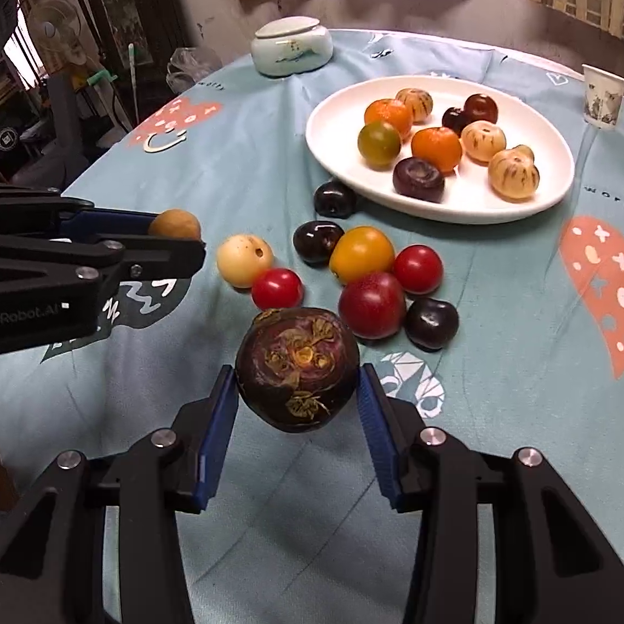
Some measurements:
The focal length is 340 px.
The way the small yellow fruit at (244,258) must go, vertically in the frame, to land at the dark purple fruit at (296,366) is down.
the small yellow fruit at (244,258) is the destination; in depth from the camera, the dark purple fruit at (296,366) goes farther
